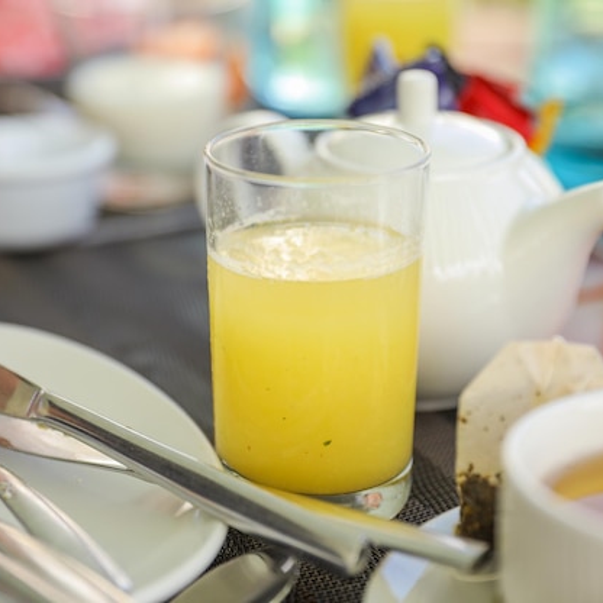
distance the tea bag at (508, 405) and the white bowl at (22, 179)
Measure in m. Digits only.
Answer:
0.320
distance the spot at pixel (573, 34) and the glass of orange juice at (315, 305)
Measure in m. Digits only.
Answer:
0.385
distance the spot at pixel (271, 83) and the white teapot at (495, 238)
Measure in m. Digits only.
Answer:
0.391
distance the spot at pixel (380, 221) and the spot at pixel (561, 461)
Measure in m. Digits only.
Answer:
0.101
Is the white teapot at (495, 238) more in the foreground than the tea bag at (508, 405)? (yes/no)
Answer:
No
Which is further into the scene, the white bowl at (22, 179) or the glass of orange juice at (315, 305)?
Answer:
white bowl
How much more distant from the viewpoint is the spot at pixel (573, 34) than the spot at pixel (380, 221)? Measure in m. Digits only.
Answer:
0.322
